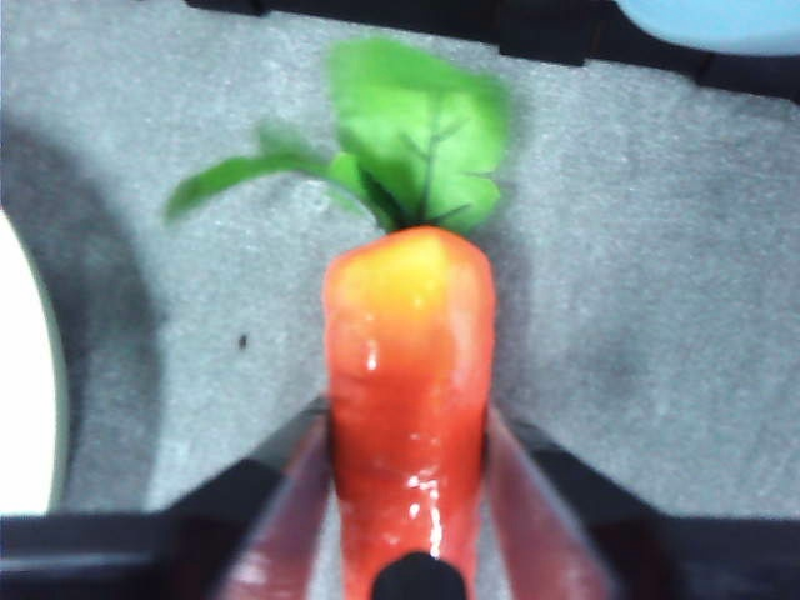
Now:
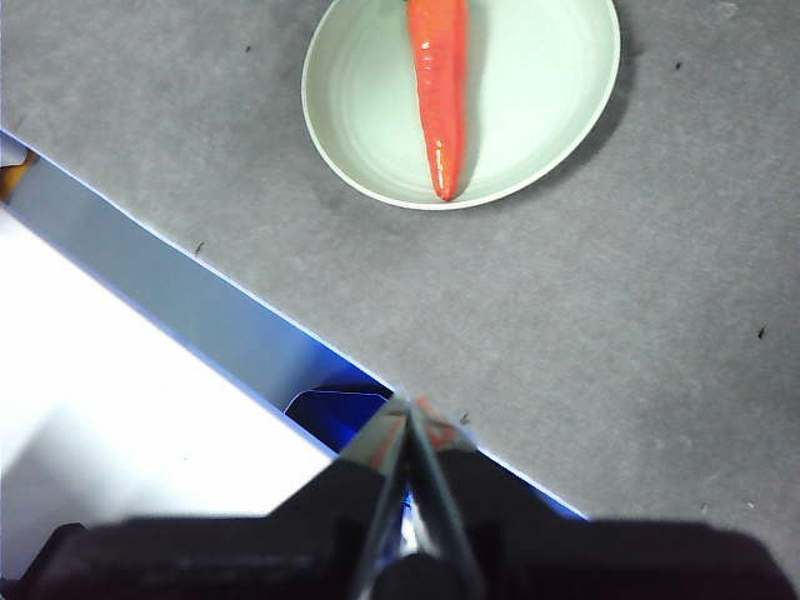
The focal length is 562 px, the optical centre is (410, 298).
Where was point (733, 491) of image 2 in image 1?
out of view
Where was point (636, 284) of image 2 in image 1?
out of view
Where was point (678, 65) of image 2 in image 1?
[243, 338]
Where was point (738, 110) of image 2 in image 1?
hidden
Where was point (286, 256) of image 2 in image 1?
out of view
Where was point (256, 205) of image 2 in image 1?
out of view
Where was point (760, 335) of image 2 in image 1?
out of view
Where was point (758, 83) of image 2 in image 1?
hidden
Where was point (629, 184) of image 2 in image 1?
out of view
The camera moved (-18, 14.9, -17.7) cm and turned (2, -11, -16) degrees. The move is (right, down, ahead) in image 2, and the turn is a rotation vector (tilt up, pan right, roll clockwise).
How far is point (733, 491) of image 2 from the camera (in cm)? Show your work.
Match in image 1: out of view, so can't triangulate
Depth by eye: about 27.9 cm
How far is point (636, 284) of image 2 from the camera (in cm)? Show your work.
Match in image 1: out of view, so can't triangulate
Depth by eye: about 31.5 cm
